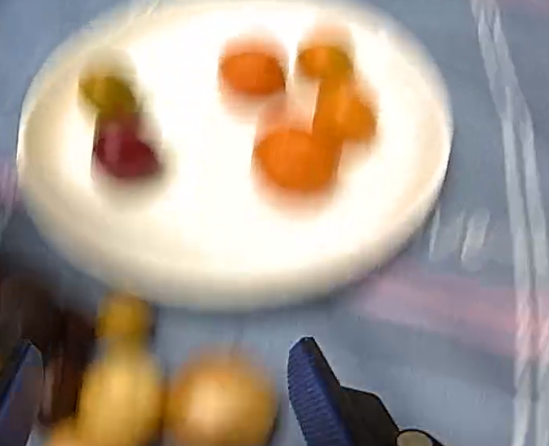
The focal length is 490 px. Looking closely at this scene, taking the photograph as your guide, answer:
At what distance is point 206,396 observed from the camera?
0.588ft

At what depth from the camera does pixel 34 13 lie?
40.0 cm

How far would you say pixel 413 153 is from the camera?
0.267 meters

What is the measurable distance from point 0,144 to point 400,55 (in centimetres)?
27.9

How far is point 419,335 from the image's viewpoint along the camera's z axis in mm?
221

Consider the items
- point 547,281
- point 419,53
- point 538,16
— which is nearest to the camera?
point 547,281

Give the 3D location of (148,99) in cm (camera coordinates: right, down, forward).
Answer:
(-8.2, -8.3, 31.2)

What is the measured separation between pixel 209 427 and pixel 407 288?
0.385ft

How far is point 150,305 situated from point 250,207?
75mm

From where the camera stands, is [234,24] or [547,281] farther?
[234,24]

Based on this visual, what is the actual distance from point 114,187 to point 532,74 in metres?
0.311

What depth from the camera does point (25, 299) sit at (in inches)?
7.08

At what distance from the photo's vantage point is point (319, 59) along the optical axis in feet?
0.988

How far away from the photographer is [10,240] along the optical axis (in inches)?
9.83

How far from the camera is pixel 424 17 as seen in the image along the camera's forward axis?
366 mm

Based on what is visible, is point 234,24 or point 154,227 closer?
point 154,227

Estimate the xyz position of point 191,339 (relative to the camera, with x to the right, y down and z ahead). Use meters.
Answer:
(-0.037, 0.054, 0.221)

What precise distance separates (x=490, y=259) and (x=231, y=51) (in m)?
0.197

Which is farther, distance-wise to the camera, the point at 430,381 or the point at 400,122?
the point at 400,122

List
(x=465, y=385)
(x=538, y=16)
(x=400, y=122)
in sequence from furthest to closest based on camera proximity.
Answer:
(x=538, y=16)
(x=400, y=122)
(x=465, y=385)

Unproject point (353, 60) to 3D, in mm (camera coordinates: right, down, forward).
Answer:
(57, -109, 319)

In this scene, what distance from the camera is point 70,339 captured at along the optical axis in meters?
0.192

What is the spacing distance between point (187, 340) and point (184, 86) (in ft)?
0.589
